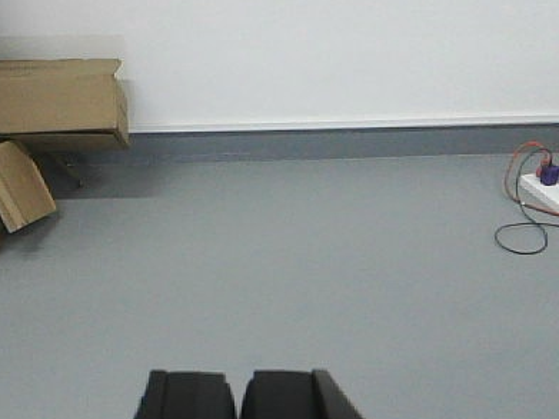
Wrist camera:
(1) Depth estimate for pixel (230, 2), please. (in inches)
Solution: 79.6
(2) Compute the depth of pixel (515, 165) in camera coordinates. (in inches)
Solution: 88.4
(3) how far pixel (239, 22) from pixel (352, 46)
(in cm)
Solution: 33.9
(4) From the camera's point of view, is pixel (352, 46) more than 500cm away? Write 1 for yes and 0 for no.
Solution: 0
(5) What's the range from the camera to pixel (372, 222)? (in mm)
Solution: 1956
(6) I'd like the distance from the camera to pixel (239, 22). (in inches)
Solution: 80.9
